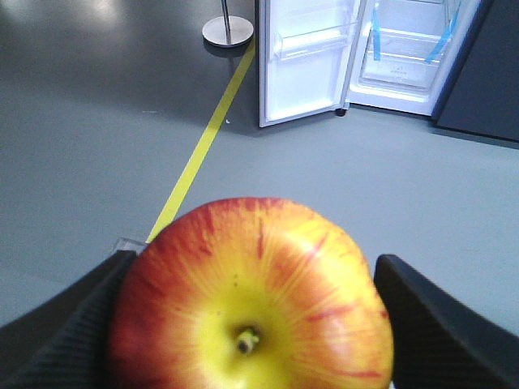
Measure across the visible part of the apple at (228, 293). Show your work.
Real span ≈ 6.3 cm
Opposite edges: (119, 293), (378, 293)
Span in pixels = 378 − 119 = 259 px
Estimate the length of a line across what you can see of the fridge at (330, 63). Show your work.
Real span ≈ 74.2 cm
Opposite edges: (259, 63), (454, 63)
Span in pixels = 454 − 259 = 195 px
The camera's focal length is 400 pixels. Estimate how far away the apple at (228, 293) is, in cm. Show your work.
Distance from the camera = focal length × real span / span in pixels = 400 × 6.3 / 259 = 9.7 cm
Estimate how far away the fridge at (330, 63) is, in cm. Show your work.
Distance from the camera = focal length × real span / span in pixels = 400 × 74.2 / 195 = 152.2 cm
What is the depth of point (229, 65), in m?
2.000
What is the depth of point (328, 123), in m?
1.721
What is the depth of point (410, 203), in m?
1.458
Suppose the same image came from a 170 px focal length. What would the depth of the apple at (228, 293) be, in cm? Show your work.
Distance from the camera = focal length × real span / span in pixels = 170 × 6.3 / 259 = 4.1 cm
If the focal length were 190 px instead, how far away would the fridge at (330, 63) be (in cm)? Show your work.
Distance from the camera = focal length × real span / span in pixels = 190 × 74.2 / 195 = 72.3 cm
